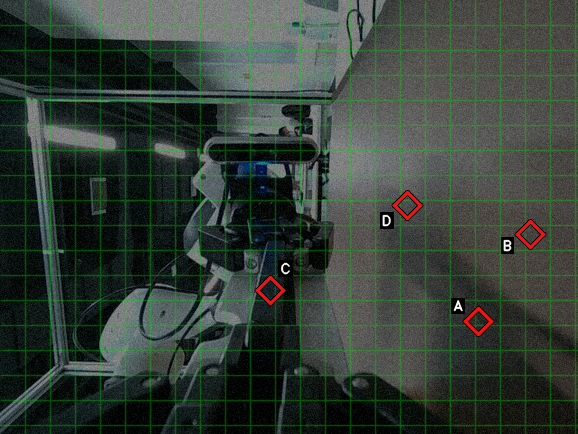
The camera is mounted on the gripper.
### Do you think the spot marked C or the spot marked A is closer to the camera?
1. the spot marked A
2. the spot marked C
2. the spot marked C

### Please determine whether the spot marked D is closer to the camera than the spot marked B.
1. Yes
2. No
2. No

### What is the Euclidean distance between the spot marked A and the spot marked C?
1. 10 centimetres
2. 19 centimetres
2. 19 centimetres

